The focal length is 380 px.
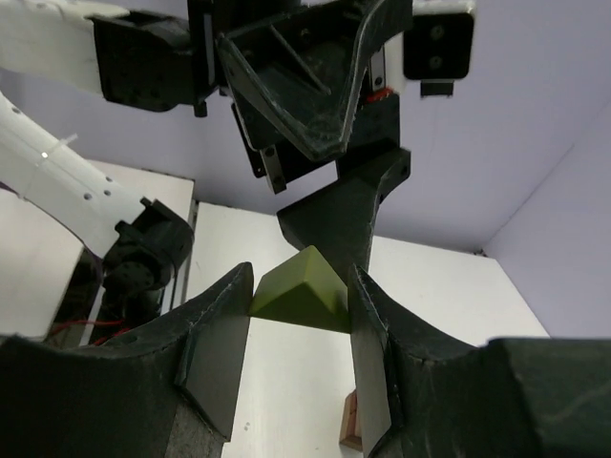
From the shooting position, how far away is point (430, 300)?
2.279 ft

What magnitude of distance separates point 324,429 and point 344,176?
0.335 metres

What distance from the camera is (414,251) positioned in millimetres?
802

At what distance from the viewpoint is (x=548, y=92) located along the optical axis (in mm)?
699

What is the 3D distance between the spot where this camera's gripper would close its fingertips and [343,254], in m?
0.054

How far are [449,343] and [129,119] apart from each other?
679 millimetres

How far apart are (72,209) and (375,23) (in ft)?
1.108

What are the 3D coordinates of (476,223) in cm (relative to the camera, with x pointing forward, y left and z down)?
(90.2, -39.3, -0.6)

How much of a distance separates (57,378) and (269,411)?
0.443 m

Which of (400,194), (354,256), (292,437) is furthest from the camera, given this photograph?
(400,194)

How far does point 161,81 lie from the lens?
26.3cm

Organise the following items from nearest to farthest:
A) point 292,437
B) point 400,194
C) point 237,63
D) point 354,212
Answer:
1. point 237,63
2. point 354,212
3. point 292,437
4. point 400,194

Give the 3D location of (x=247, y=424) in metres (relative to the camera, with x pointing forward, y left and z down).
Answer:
(0.417, 0.074, 0.222)

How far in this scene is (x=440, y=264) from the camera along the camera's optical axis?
796mm

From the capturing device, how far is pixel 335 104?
0.485 ft

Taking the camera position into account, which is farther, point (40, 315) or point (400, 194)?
point (400, 194)

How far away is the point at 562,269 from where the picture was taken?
741 mm

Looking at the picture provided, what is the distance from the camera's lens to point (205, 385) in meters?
0.083

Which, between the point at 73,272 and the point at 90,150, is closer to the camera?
the point at 73,272

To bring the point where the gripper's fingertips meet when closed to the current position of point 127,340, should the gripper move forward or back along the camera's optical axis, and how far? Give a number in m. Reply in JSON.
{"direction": "back", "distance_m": 0.074}

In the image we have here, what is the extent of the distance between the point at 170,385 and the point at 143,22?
0.286 meters

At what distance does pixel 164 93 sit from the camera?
26.7 centimetres

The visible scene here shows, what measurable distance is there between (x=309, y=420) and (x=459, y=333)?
0.336m

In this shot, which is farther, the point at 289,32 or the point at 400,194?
the point at 400,194

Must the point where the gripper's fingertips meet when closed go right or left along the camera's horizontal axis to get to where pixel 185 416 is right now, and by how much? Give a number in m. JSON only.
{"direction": "left", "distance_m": 0.019}

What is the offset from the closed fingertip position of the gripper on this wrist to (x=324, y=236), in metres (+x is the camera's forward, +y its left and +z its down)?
(0.061, -0.012, -0.014)

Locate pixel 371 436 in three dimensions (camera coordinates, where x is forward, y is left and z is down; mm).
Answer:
(82, -13, 46)
